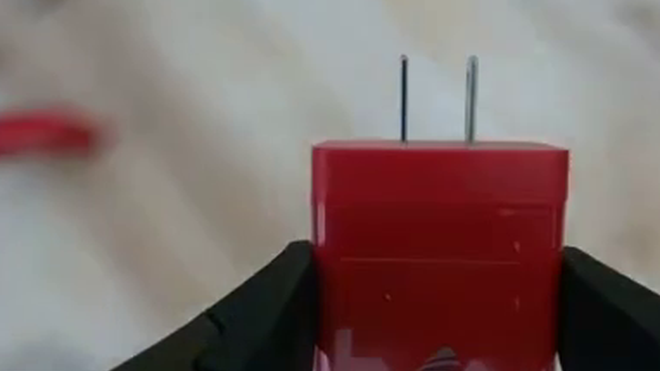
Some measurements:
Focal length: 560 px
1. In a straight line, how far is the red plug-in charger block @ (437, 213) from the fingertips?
Roughly 0.7 inches.
